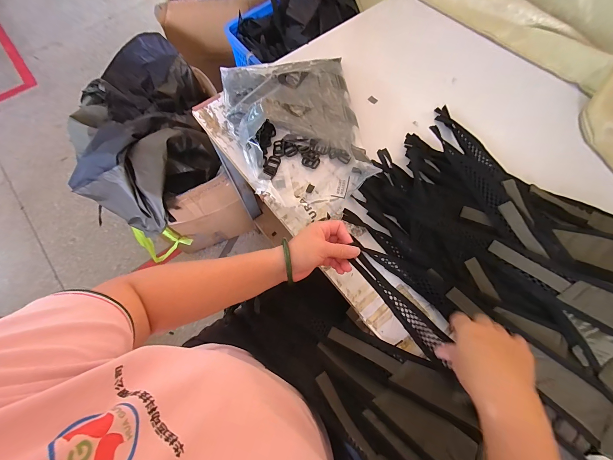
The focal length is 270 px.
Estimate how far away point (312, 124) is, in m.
0.506
